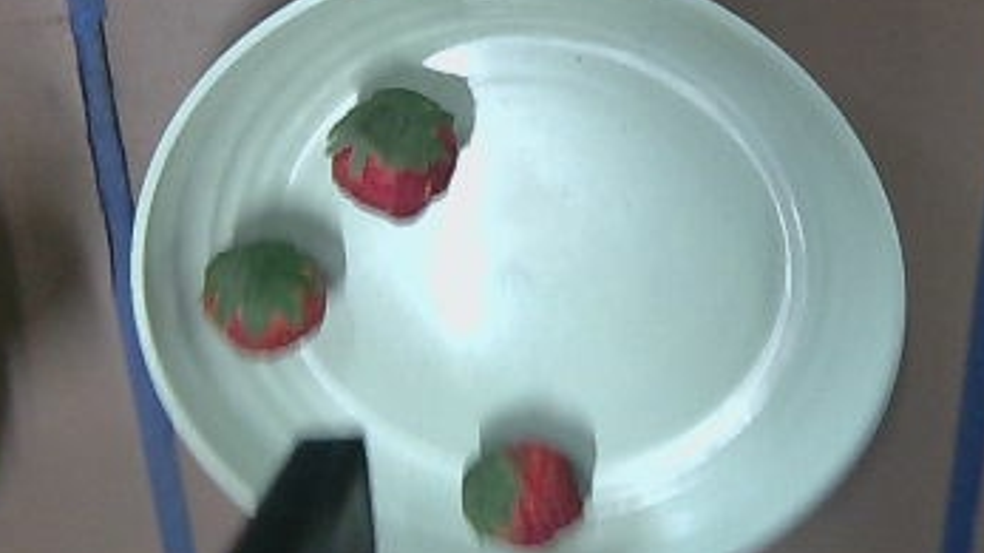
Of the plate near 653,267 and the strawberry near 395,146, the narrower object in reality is the strawberry.
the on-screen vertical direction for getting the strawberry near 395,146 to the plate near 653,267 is down
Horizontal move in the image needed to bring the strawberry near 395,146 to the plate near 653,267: right.
